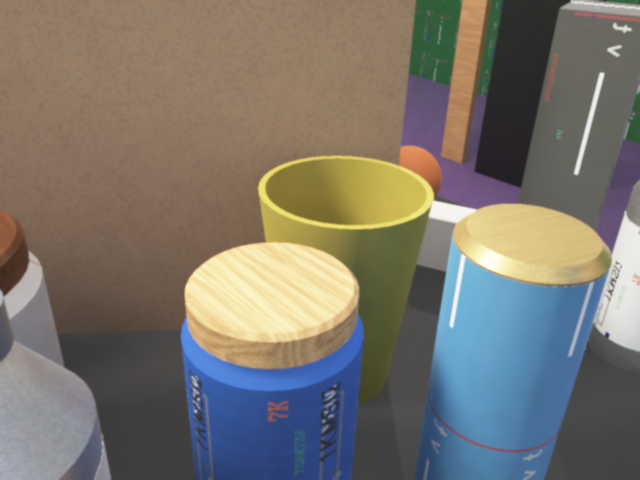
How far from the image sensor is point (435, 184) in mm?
492

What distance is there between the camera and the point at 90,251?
336 millimetres

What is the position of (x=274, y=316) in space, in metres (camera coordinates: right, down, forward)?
(-0.015, 0.025, 0.197)

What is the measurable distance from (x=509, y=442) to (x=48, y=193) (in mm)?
254

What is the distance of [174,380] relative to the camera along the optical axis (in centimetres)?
32.9

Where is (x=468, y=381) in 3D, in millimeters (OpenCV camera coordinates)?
(53, 51, 215)

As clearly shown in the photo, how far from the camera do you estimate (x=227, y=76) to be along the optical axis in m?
0.296

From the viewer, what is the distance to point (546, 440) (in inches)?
8.82

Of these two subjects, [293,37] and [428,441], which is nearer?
[428,441]

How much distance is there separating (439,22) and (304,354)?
15.224 ft

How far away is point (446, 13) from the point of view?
171.83 inches

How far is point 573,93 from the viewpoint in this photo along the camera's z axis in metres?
0.324

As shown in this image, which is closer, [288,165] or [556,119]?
[288,165]

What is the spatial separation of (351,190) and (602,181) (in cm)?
14.2

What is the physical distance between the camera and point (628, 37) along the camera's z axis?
0.985 feet

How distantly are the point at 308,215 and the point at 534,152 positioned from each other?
0.138 m

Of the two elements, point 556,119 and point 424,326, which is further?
point 424,326
